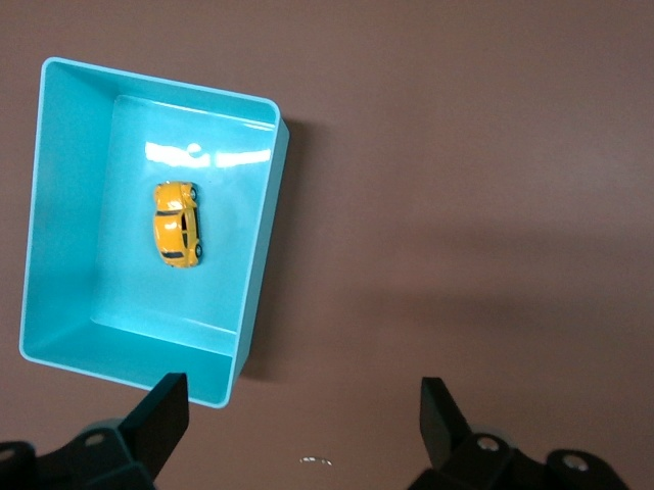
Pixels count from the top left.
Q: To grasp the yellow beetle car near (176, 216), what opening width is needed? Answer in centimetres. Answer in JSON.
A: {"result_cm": 4.9}
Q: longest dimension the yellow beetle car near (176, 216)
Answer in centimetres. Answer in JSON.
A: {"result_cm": 10.1}
